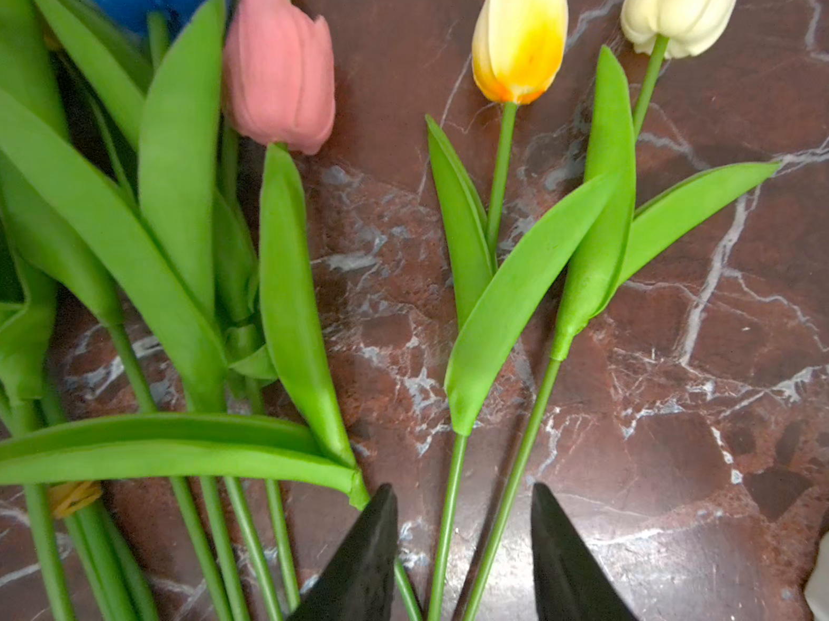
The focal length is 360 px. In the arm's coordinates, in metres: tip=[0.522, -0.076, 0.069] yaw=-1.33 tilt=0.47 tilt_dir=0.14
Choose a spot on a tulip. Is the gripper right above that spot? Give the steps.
Tulip: pixel (685, 14)
Going straight down, the gripper lands at: (453, 438)
Offset right in the picture ~ 0.080 m
Offset up in the picture ~ 0.144 m
Picture right, in the arm's axes = (cos(yaw), sin(yaw)) = (cos(-1.33), sin(-1.33)) = (0.238, -0.971)
Picture up, in the arm's axes = (-sin(yaw), cos(yaw)) = (0.971, 0.238)
Move = offset right * picture right + offset up * picture up = 0.080 * (0.238, -0.971) + 0.144 * (0.971, 0.238) = (0.159, -0.043) m
Goal = tip + move = (0.522, -0.076) + (0.159, -0.043) = (0.681, -0.119) m
Distance to move = sqrt(0.159**2 + (-0.043)**2) = 0.165 m
Lined up (within 0.02 m)? 0.165 >= 0.02, so no
